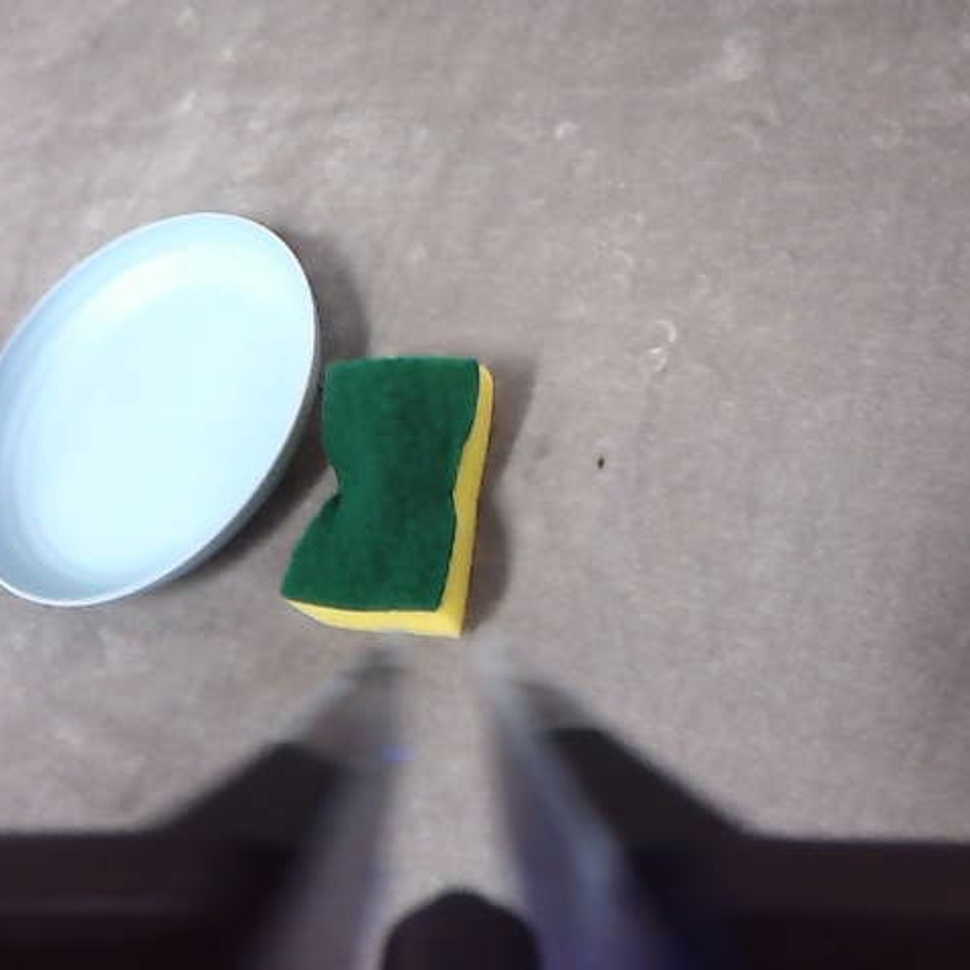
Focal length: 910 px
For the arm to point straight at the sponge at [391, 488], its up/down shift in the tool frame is 28 millimeters down.
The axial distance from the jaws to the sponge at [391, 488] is 140 millimeters.
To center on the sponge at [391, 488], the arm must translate left.
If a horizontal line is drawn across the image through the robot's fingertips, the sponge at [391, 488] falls above it.
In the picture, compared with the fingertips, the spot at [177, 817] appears lower.
